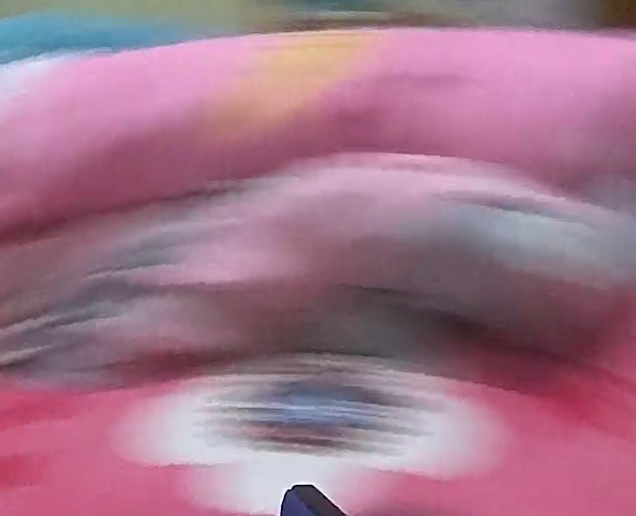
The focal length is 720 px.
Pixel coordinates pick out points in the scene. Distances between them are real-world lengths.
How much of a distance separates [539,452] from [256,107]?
0.351 m

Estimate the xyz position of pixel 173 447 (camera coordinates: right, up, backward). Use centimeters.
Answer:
(-9.3, -12.5, -46.5)

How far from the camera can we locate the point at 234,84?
596 mm

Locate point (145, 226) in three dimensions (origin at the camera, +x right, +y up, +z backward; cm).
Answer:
(-14.0, 2.7, -58.8)

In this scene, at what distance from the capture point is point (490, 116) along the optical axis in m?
0.579

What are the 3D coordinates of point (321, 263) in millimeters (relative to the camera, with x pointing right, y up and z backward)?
(3, -4, -570)

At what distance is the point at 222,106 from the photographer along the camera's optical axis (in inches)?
23.30

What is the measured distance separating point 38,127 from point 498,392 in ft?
1.335

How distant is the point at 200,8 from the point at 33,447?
1.891 meters

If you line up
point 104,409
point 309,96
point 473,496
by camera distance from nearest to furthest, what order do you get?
point 473,496 → point 104,409 → point 309,96

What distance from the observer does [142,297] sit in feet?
1.883

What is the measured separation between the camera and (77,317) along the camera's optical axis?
0.581 metres

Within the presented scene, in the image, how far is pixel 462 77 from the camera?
607 mm

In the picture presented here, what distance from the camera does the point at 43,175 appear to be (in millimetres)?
566

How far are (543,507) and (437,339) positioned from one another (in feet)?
0.709

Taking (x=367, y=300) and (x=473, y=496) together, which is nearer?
(x=473, y=496)

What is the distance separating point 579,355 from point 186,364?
309 millimetres

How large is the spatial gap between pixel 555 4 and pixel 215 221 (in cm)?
217.3

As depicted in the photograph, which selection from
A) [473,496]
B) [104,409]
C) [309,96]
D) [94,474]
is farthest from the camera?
[309,96]

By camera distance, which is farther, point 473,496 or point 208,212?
point 208,212

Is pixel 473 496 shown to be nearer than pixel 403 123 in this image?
Yes

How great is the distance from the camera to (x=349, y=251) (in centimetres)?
56.3

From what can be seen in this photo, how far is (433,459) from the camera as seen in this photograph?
41.8 cm
